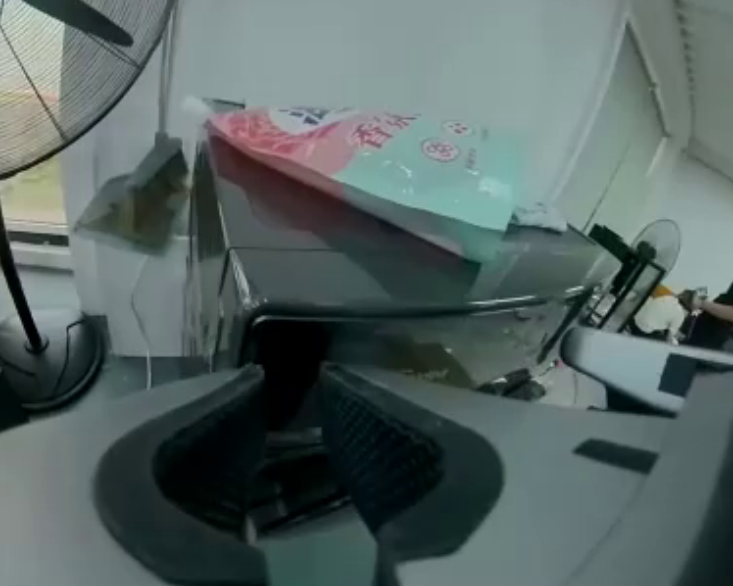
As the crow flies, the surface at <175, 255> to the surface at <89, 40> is 51.5 centimeters.
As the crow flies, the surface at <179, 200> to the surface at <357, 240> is 65.8 centimeters.
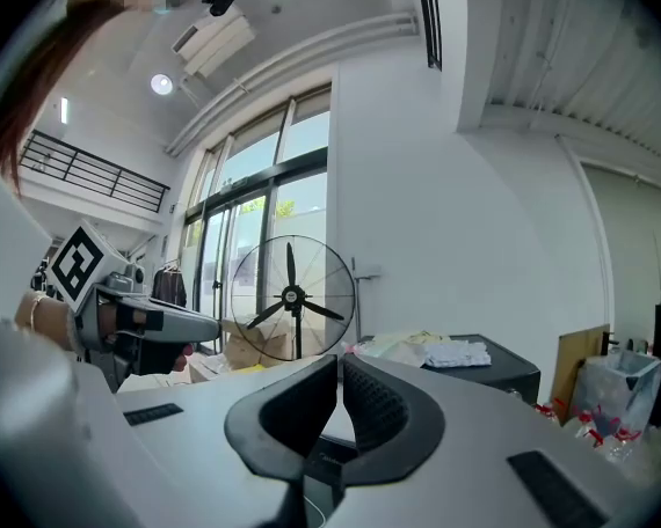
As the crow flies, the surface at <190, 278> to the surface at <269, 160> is 238.8 centimeters.
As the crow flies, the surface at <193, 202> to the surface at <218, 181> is 90.0 centimeters.
